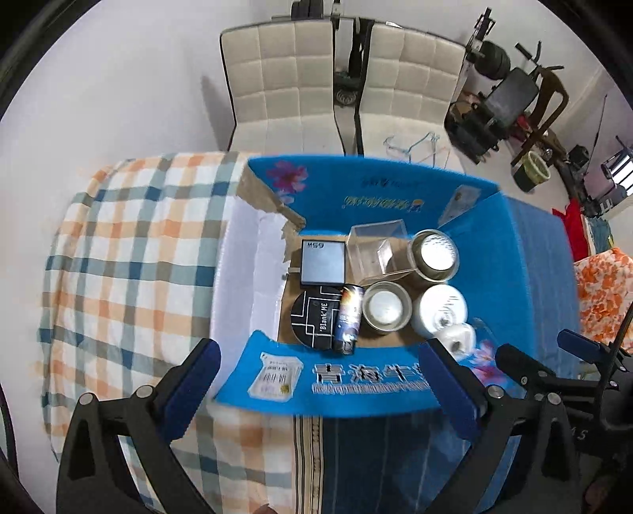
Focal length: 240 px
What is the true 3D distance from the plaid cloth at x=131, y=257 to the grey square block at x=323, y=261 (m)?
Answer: 0.318 m
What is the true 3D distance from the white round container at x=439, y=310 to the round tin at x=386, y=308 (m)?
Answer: 0.067 m
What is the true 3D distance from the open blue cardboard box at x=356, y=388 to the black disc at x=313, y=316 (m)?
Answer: 0.094 m
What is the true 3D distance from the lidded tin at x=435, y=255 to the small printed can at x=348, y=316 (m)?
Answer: 0.127 m
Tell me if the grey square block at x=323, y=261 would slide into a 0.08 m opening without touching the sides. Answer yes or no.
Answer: yes
